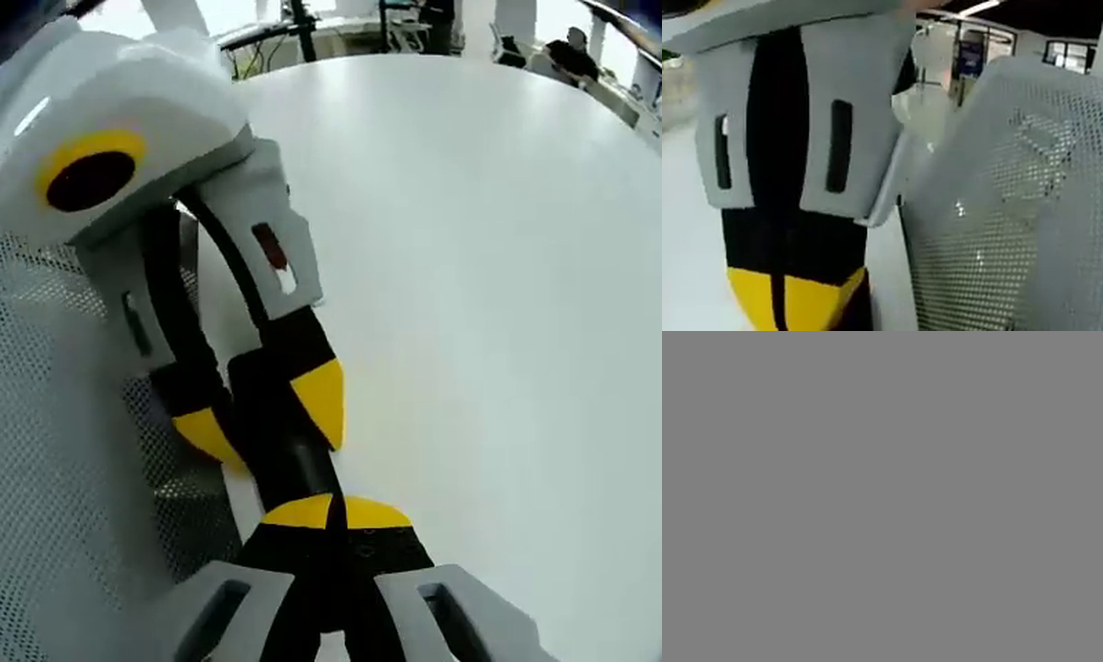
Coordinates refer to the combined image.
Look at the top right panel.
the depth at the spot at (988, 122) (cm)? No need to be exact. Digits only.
24
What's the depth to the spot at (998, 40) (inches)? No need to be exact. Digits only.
198
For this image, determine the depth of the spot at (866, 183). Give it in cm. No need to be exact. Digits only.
10
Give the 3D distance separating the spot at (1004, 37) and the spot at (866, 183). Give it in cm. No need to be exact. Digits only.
582
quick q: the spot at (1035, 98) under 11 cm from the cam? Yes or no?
No
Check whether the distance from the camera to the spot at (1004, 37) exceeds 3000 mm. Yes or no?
Yes
